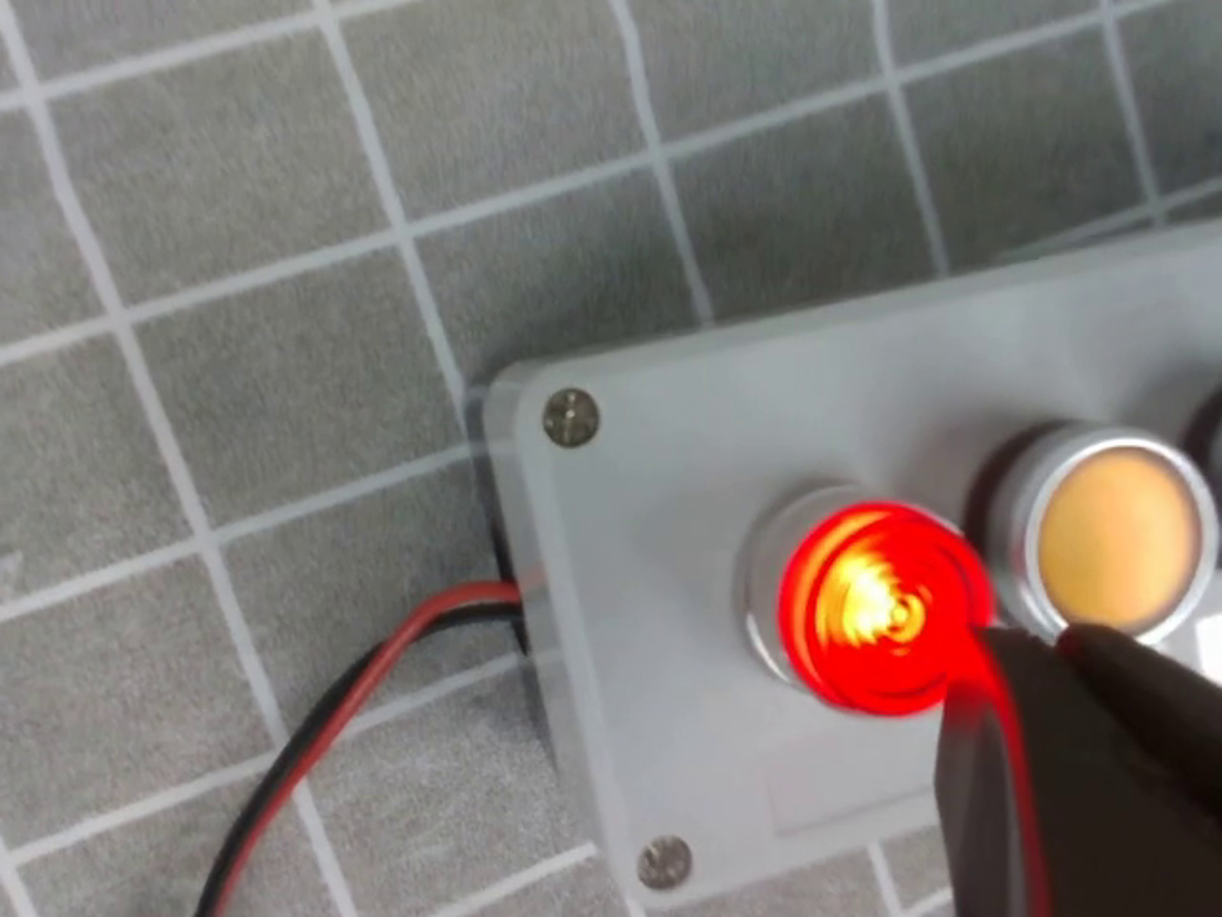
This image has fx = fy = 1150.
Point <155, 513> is 0 cm above the tabletop.
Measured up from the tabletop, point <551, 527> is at 6 cm.
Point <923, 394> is 7 cm above the tabletop.
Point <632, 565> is 7 cm above the tabletop.
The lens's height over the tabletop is 20 cm.
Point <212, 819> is 0 cm above the tabletop.
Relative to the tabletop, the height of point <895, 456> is 7 cm.
